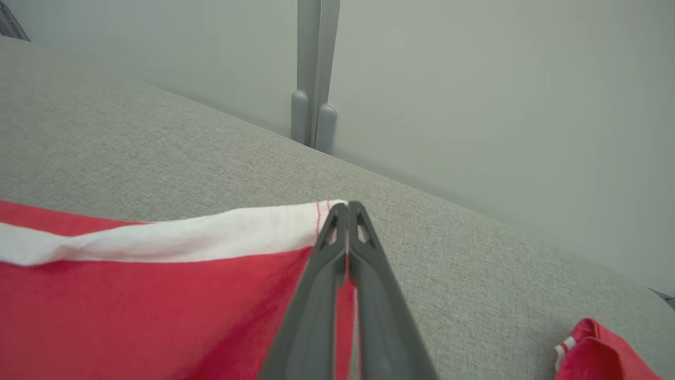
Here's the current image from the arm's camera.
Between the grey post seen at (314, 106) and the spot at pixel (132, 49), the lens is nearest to the grey post seen at (314, 106).
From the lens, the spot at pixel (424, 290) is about 193 mm away.
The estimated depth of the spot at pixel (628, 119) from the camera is 361 mm.
